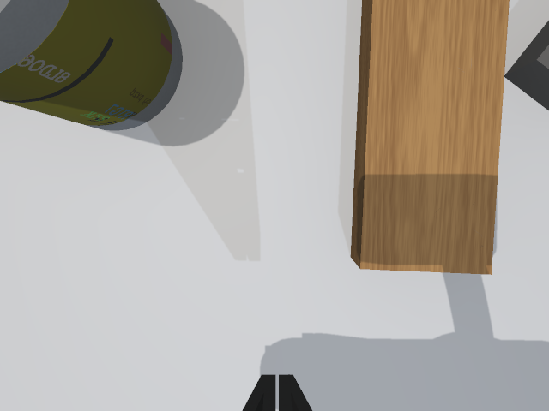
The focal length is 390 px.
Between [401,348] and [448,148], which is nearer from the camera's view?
[448,148]

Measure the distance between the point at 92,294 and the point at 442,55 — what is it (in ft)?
0.576

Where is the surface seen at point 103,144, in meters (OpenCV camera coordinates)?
(-0.076, -0.027, 0.174)

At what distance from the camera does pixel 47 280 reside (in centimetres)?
17.8

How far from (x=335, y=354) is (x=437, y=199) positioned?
0.267ft

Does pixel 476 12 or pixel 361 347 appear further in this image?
pixel 361 347

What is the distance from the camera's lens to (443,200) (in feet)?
0.474

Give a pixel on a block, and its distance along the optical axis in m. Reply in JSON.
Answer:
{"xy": [428, 134], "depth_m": 0.143}

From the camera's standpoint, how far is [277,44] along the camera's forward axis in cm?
16.8

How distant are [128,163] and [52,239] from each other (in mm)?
49

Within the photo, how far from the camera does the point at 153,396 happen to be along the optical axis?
17.9 cm

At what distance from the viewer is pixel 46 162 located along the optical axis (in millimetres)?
175

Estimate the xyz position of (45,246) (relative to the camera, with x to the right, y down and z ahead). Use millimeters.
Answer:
(-104, 18, 177)

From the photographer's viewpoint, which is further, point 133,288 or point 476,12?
point 133,288

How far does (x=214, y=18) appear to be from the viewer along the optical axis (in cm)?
16.8

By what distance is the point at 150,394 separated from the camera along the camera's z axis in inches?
7.04

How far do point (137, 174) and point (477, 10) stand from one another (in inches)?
5.85

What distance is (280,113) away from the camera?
169mm
